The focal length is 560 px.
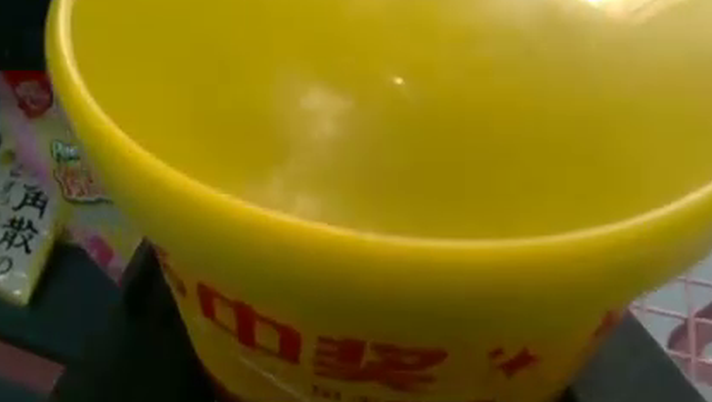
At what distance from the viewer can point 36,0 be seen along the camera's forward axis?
21.10 inches

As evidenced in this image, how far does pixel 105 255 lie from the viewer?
0.41m

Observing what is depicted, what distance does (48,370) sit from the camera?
17.52 inches

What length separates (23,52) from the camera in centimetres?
60.9

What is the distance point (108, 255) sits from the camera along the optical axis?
41.0 cm

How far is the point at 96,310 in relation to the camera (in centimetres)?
46.0
